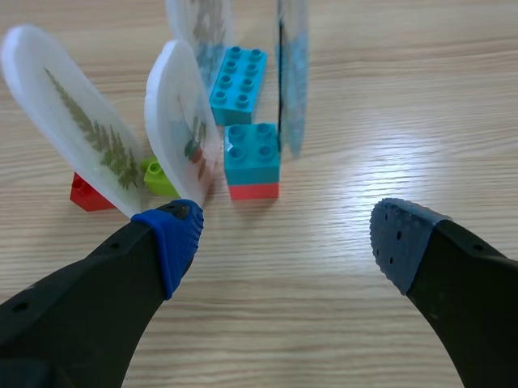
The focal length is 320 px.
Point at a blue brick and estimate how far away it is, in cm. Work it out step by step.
Position in the image: (251, 145)
Endpoints: (250, 124), (253, 183)
Span in the image = sqrt((253 - 250)^2 + (183 - 124)^2) = 59 px
Real span: about 3.3 cm
Depth = focal length * real span / span in the image = 320 * 3.3 / 59 = 17.9 cm
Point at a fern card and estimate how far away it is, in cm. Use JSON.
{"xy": [45, 81], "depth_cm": 13.3}
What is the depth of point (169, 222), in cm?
10.5
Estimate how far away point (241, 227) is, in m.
0.205
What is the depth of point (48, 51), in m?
0.136
